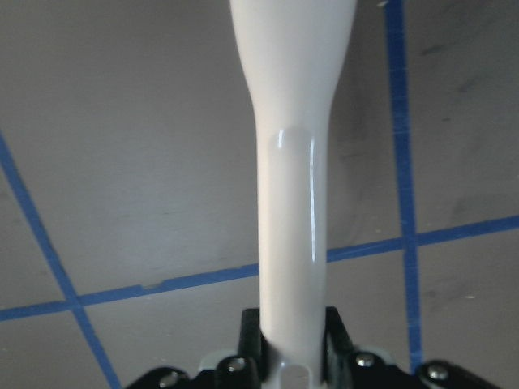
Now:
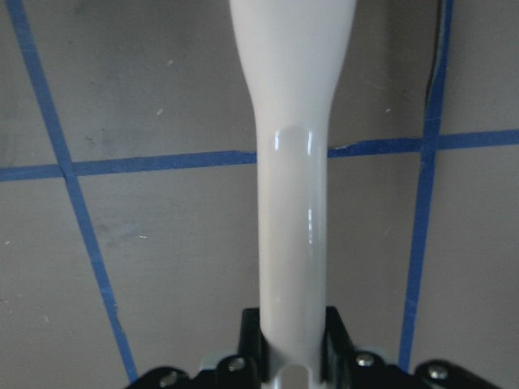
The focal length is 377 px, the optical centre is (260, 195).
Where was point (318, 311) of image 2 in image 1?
moved
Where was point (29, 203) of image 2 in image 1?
[360, 278]
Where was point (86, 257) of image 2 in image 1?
[405, 323]
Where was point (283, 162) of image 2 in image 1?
moved
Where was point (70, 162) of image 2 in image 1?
[414, 233]
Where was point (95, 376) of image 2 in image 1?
out of view
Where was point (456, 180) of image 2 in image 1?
out of view
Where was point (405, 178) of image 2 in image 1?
out of view
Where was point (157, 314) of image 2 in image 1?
hidden
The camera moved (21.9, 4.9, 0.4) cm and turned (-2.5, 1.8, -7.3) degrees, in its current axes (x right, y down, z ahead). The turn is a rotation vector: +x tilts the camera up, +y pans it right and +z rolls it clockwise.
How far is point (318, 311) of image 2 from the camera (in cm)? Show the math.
In image 1: it moved, so can't triangulate
Depth ~ 13.3 cm
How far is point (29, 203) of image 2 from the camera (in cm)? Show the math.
In image 1: (360, 278)
Lens distortion: small
Corrected for the turn = (360, 278) rotated by (2.5, -1.8, 7.3) degrees = (337, 271)
Shift in x = 337 - 29 = 308 px
Pixels from centre = 337 - 260 = 77 px
Depth = (focal length * move right - pixels from centre * move ahead) / shift = (377 * 21.9 - 77 * 0.4) / 308 = (8256.3 - 30.8) / 308 = 8225.5 / 308 = 26.7 cm
